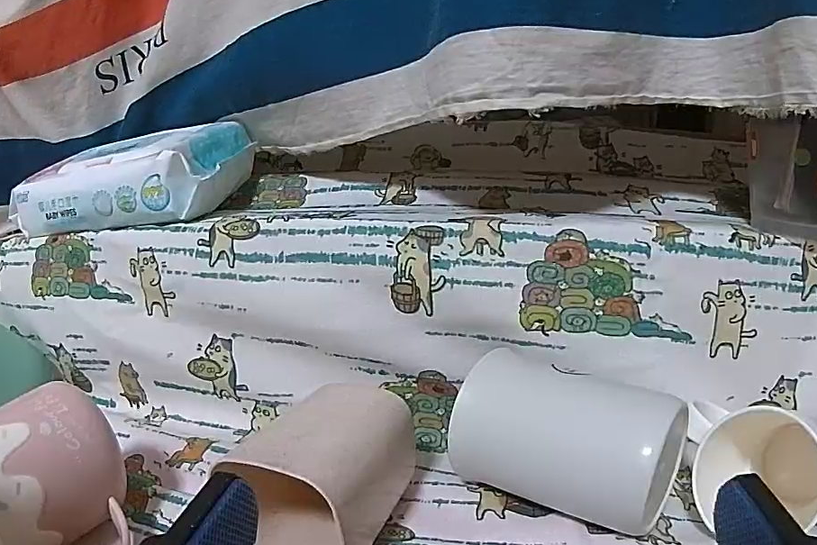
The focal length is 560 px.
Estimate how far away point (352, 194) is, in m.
0.422
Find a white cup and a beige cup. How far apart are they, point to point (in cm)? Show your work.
White cup: at (585, 447), depth: about 26.3 cm
Beige cup: at (330, 467), depth: about 22.8 cm
Difference across the image: about 11.6 cm
Depth difference = 26.3 - 22.8 = 3.5 cm
Straight-line distance = sqrt(difference across the image^2 + depth difference^2) = sqrt(11.6^2 + 3.5^2) = 12.1 cm
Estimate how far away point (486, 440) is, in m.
0.287
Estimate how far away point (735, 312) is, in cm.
33.4
